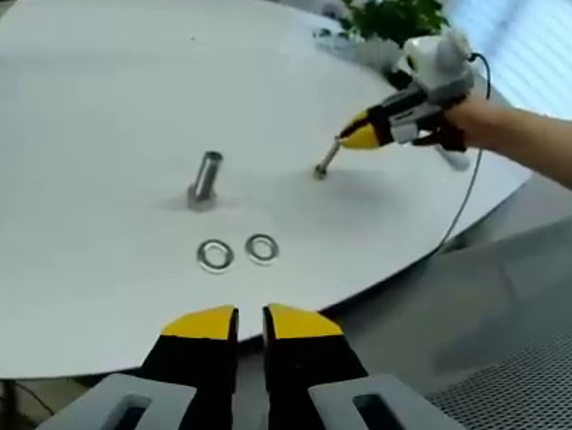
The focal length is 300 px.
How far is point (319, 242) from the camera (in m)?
0.34
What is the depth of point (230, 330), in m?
0.09
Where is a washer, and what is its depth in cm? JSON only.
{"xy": [253, 239], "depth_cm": 31.3}
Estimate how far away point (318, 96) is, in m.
0.61
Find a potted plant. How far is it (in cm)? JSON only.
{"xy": [394, 13], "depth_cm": 78.9}
